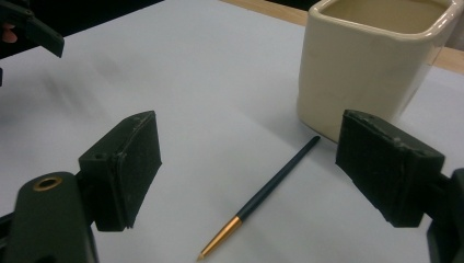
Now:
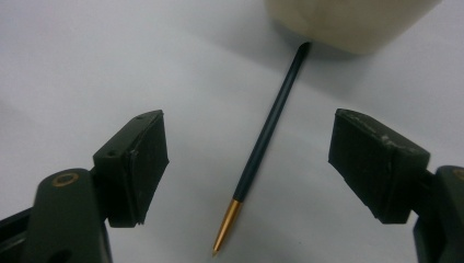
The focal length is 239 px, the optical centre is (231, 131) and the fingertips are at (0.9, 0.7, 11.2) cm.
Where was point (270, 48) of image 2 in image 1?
[294, 135]
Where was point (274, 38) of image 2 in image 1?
[297, 131]
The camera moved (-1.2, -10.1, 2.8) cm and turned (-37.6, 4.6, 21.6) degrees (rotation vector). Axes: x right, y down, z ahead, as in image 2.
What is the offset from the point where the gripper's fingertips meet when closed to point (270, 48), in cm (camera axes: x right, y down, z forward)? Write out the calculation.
Same point in image 1: (294, 135)
Lens distortion: small
Without the rotation = (294, 135) rotated by (37.6, -4.6, -21.6) degrees = (249, -70)
Parallax in y = -70 - 48 = -118 px
Pixels from centre = -70 - 131 = -201 px
Depth = (focal length * move down - pixels from centre * move ahead) / parallax = (239 * (-10.1) - (-201) * 2.8) / (-118) = (-2413.9 - (-562.8)) / (-118) = -1851.1 / (-118) = 15.7 cm
Right of the camera = (x - centre x) * depth / focal length = (270 - 231) * 15.7 / 239 = 2.6 cm
Down from the camera = (y - centre y) * depth / focal length = (48 - 131) * 15.7 / 239 = -5.5 cm
From the fingertips = (right, down, depth) - fingertips = (2.6, -5.5, 15.7) - (0.9, 0.7, 11.2) = (1.7, -6.2, 4.5) cm
Between the fingers? no
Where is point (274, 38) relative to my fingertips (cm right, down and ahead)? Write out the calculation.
Same point in image 1: (297, 131)
Lens distortion: small
Without the rotation = (297, 131) rotated by (37.6, -4.6, -21.6) degrees = (251, -78)
Parallax in y = -78 - 38 = -116 px
Pixels from centre = -78 - 131 = -209 px
Depth = (focal length * move down - pixels from centre * move ahead) / parallax = (239 * (-10.1) - (-209) * 2.8) / (-116) = (-2413.9 - (-585.2)) / (-116) = -1828.7 / (-116) = 15.8 cm
Right of the camera = (x - centre x) * depth / focal length = (274 - 231) * 15.8 / 239 = 2.8 cm
Down from the camera = (y - centre y) * depth / focal length = (38 - 131) * 15.8 / 239 = -6.1 cm
From the fingertips = (right, down, depth) - fingertips = (2.8, -6.1, 15.8) - (0.9, 0.7, 11.2) = (1.9, -6.8, 4.6) cm
Between the fingers? no
